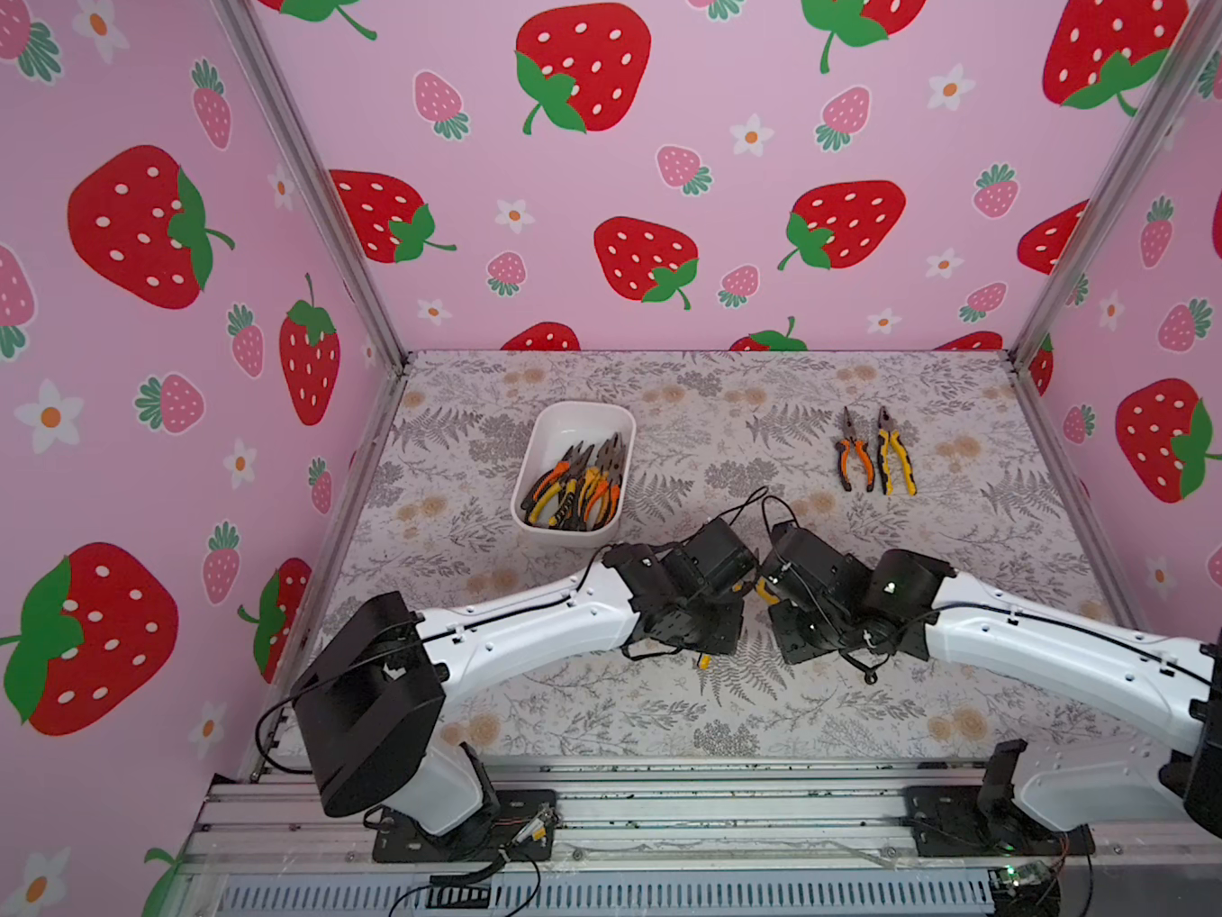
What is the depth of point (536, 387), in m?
1.188
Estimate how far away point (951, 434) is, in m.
1.122
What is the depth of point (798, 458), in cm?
109.0
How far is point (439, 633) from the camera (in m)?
0.459
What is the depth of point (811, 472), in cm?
106.8
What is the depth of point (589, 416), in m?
1.067
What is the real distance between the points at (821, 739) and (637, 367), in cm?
68.4
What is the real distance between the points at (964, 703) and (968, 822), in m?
0.139
